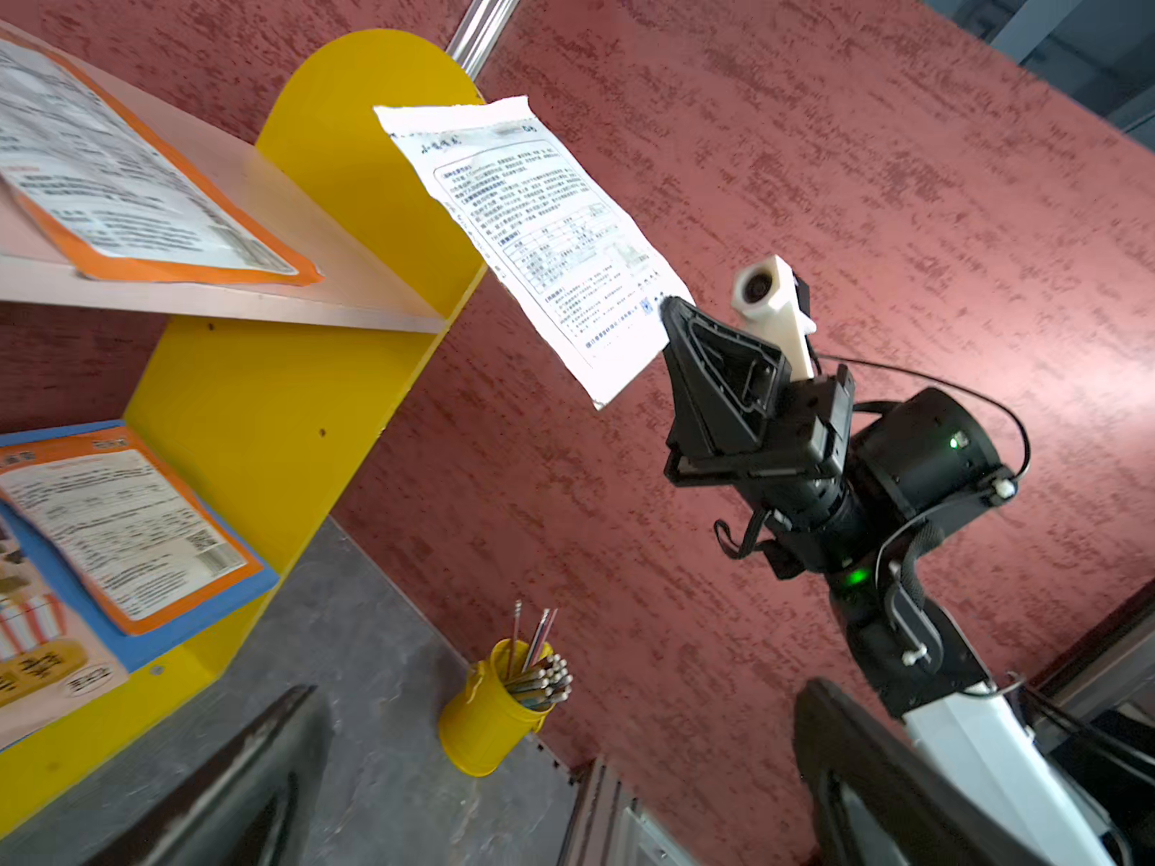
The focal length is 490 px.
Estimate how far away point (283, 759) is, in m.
0.082
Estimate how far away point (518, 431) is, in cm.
70.6
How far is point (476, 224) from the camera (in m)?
0.204
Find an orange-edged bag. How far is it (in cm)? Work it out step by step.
Position in the image: (148, 548)
Endpoints: (64, 555), (162, 462)
Apparent size = sqrt((162 - 64)^2 + (555 - 462)^2) = 135 px
True size: about 10.4 cm
Depth = focal length * true size / apparent size = 490 * 10.4 / 135 = 37.7 cm
